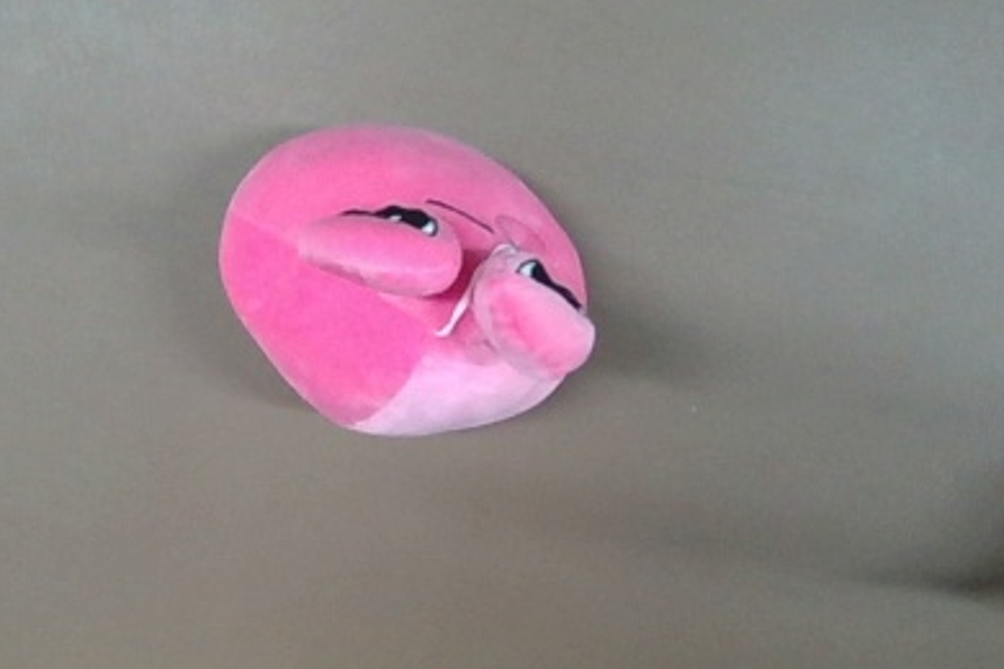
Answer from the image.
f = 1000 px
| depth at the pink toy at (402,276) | 37.7 centimetres |
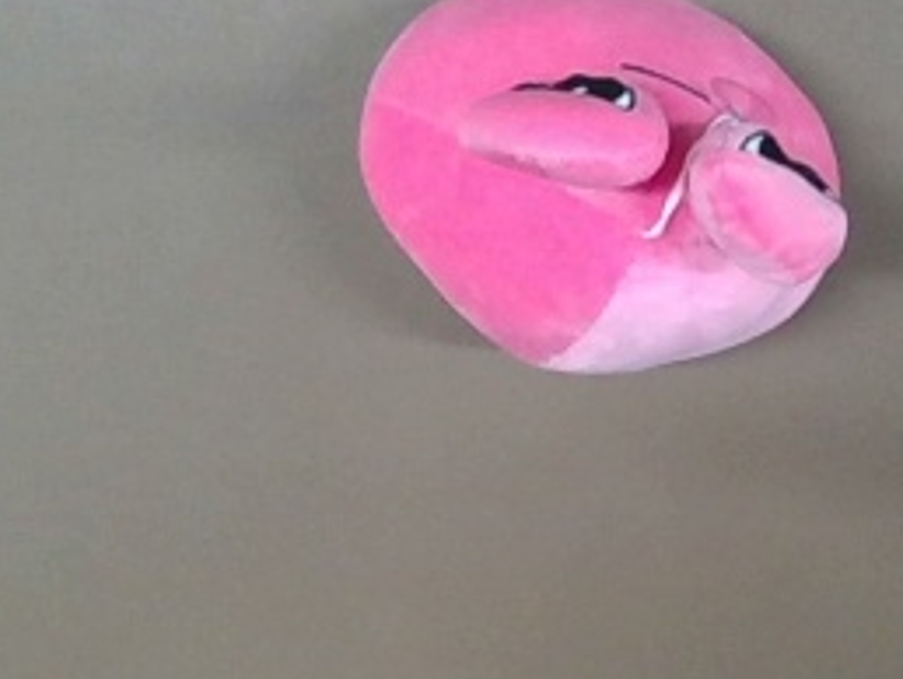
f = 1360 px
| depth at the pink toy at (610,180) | 40.6 centimetres |
